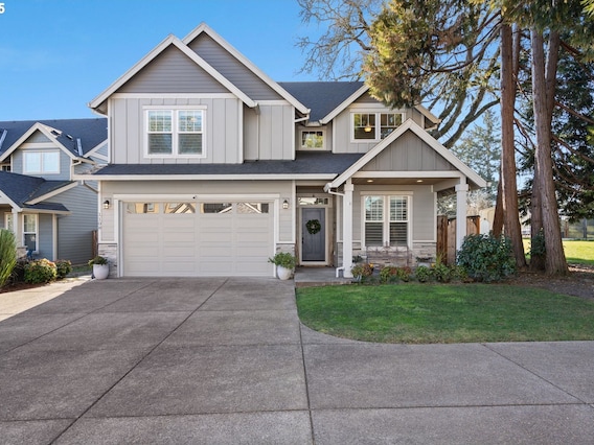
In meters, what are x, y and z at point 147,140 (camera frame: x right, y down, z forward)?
(-4.92, -2.71, 11.79)

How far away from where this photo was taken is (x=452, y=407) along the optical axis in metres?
3.33

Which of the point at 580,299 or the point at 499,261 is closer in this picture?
the point at 580,299

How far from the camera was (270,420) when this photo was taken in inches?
122

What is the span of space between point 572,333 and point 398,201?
7.26 meters

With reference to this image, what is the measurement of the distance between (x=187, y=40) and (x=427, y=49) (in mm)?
7987

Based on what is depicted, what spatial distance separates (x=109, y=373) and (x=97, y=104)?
10.4 m

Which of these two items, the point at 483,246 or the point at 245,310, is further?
the point at 483,246

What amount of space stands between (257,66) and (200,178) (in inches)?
181

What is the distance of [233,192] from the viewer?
453 inches

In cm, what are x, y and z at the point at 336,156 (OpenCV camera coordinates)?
(141, -240, 1299)

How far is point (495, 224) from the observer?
554 inches

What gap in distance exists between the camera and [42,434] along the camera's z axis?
9.56 ft

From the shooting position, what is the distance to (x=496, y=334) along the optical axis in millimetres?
5516

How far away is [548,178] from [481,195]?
179 feet

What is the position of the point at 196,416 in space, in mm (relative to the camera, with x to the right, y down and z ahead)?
(-901, 1728, 3191)

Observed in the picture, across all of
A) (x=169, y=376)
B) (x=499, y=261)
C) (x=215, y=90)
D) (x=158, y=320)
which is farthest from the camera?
(x=215, y=90)

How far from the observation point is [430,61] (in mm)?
10315

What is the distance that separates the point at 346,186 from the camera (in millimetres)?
10374

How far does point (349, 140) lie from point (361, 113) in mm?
1069

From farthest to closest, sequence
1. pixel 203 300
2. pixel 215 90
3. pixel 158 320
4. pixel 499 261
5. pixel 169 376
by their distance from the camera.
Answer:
pixel 215 90 → pixel 499 261 → pixel 203 300 → pixel 158 320 → pixel 169 376

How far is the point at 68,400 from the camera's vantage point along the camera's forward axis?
3.48 meters
